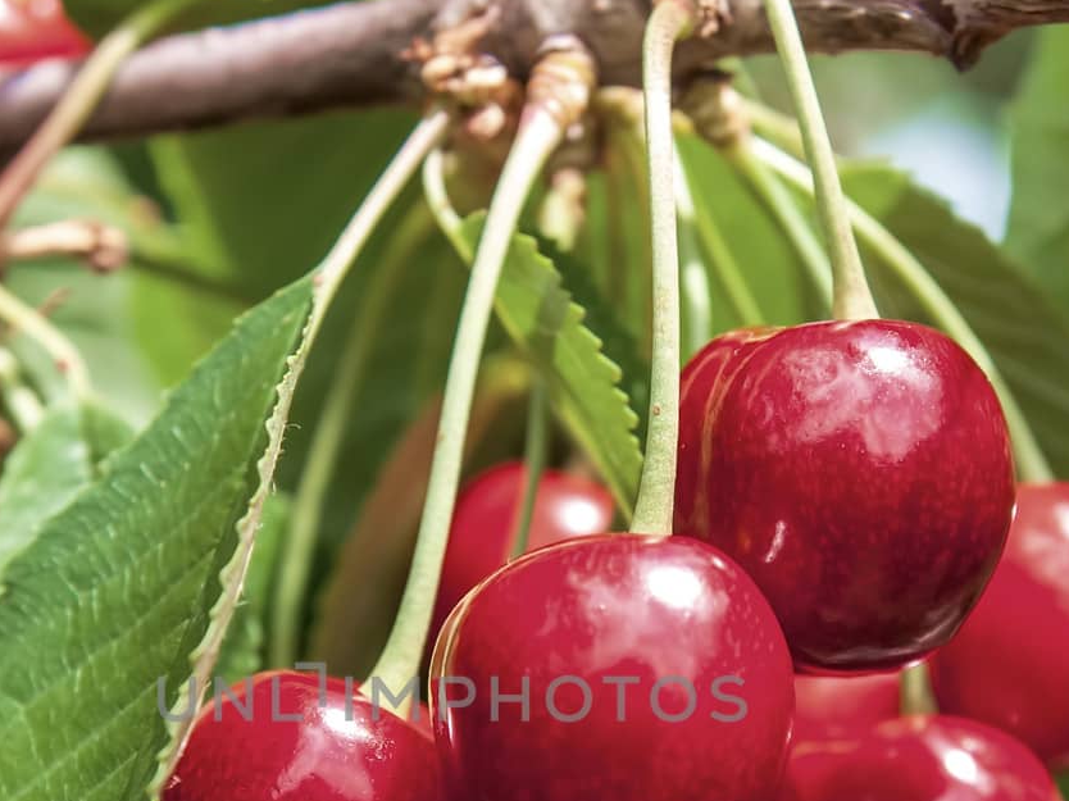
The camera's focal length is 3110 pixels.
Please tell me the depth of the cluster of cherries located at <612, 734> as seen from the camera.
19.1 centimetres
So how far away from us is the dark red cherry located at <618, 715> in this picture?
19.0 centimetres
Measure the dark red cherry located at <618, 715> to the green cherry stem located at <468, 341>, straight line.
3.3 centimetres
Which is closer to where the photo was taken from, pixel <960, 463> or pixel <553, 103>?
pixel <960, 463>
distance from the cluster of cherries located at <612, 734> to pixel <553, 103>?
6.2 centimetres
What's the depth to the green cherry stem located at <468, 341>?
21.0 centimetres
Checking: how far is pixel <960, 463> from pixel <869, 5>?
4.4 centimetres
